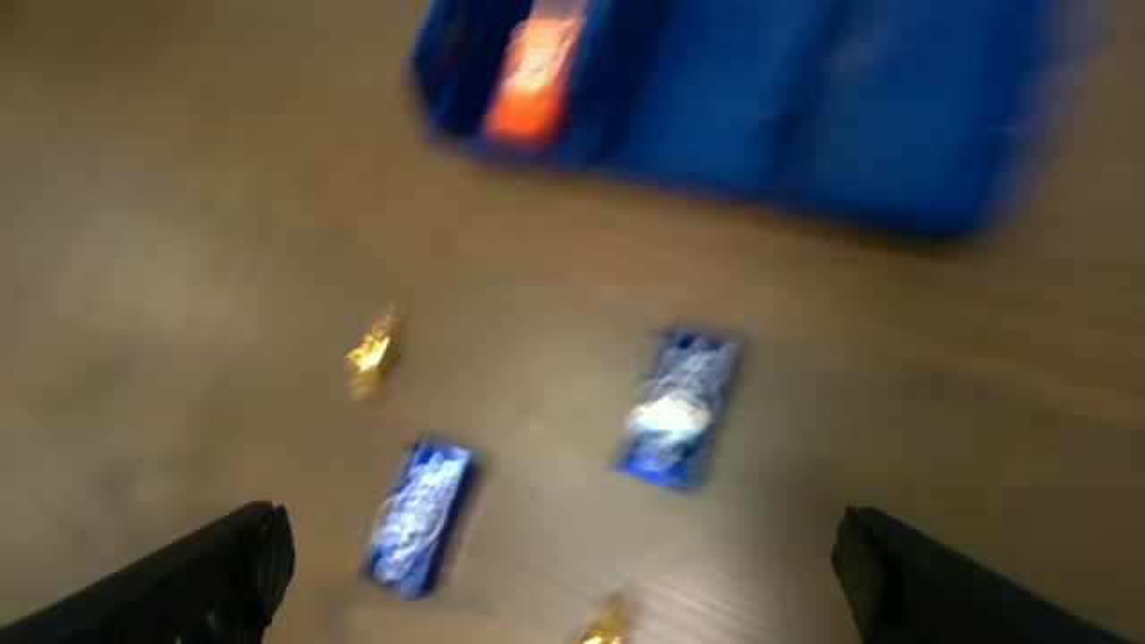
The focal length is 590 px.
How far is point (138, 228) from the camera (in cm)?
46.8
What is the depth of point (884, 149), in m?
0.31
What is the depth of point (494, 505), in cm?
32.3
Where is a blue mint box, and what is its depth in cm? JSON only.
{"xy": [415, 521], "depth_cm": 31.7}
